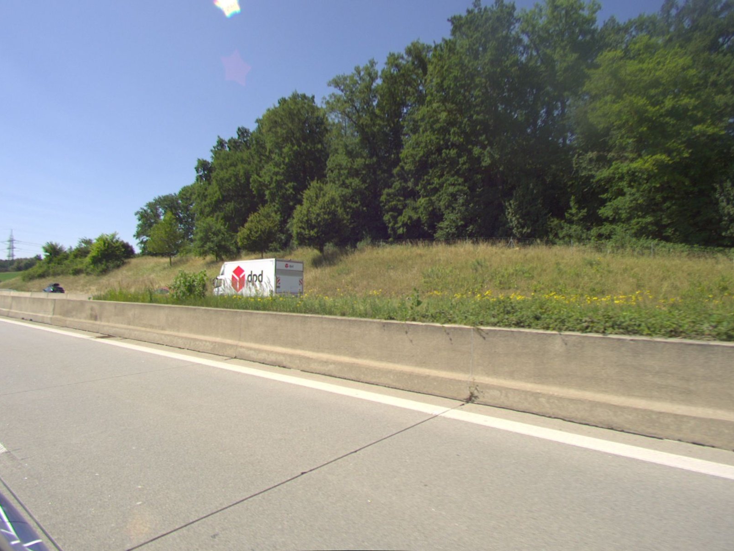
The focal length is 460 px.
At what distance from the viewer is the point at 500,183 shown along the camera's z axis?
5373 cm

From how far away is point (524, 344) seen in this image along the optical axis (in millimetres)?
5281

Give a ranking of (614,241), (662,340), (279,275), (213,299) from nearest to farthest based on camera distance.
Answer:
1. (662,340)
2. (213,299)
3. (279,275)
4. (614,241)

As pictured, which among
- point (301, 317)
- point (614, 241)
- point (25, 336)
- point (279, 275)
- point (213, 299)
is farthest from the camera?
point (614, 241)

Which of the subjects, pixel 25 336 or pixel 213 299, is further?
pixel 25 336

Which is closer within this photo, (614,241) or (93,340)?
(93,340)

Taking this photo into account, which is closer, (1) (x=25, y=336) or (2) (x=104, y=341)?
(2) (x=104, y=341)

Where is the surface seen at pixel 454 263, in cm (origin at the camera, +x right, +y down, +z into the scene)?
(727, -96, 3799)

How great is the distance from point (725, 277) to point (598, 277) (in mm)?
6174

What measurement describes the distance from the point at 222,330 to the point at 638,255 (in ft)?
100

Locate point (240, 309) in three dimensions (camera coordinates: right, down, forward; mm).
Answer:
(-2509, 655, 9006)

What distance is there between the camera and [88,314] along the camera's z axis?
14.2 m

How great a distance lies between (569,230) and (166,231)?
2433 inches

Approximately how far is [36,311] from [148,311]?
31.8ft

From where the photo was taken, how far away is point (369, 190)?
62.9 m

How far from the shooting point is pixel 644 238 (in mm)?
39298

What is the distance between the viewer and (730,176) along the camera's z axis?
36.9m

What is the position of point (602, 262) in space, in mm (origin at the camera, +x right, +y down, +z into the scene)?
(15769, -822, 30945)

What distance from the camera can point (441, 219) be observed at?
177 ft

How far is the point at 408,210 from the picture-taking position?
2240 inches

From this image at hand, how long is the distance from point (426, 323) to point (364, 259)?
40490mm

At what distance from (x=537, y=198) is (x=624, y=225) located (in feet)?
27.1

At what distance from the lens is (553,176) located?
51.7 metres
